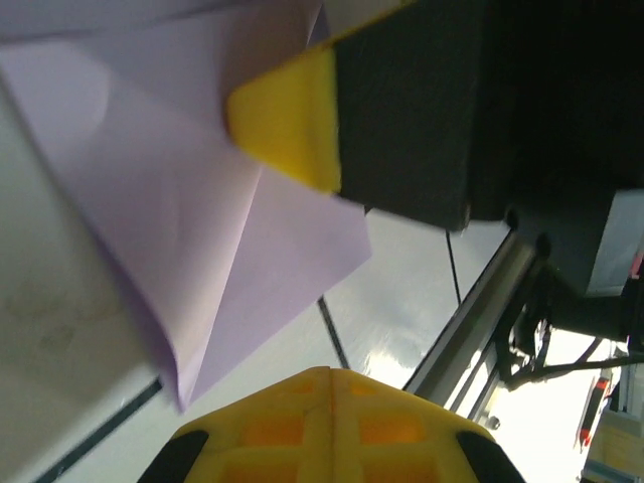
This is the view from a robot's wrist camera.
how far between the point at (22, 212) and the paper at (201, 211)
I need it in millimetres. about 42 mm
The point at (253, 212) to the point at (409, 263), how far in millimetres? about 99 mm
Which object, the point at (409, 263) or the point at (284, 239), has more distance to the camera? the point at (409, 263)
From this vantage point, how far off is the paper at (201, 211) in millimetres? about 113 mm
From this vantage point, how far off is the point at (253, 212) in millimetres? about 126 mm
